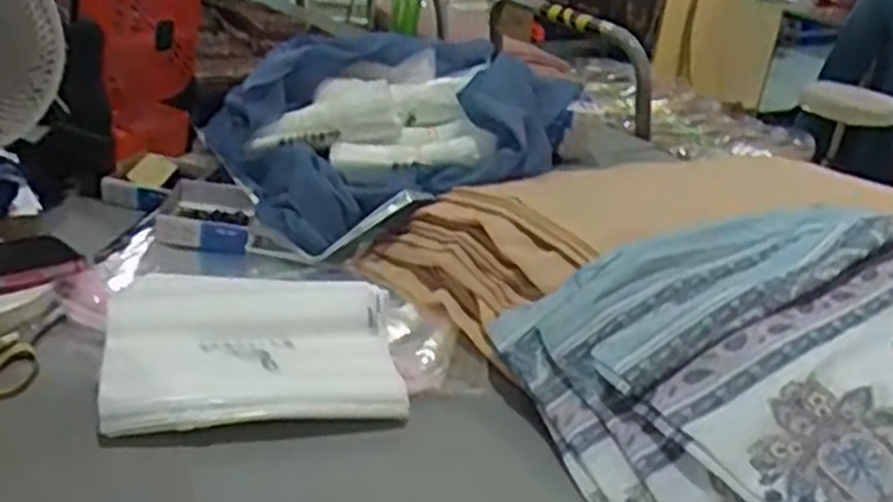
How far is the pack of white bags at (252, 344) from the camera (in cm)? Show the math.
Endpoints: (97, 402), (405, 383)
True span ≈ 26.9 cm
Span in the image = √((405 - 97)² + (402 - 383)²) = 309 px
Focal length ≈ 890 px
Depth = focal length × true span / span in the image = 890 × 26.9 / 309 = 77.5 cm
